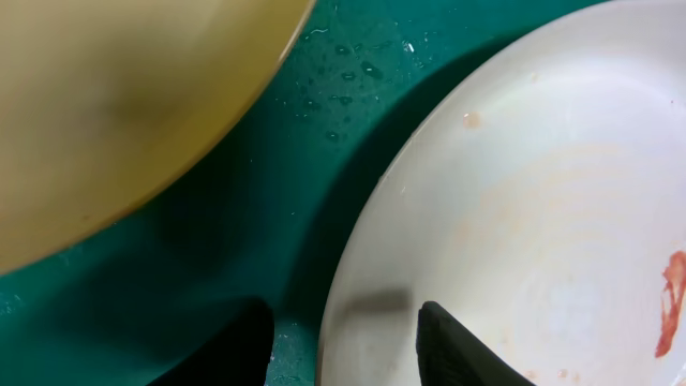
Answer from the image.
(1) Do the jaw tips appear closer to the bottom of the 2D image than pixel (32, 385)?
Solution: no
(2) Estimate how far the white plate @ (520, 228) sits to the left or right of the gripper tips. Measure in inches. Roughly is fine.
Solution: 2 inches to the right
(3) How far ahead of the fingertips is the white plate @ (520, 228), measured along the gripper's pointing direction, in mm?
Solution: 25 millimeters
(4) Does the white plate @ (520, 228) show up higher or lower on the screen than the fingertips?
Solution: higher
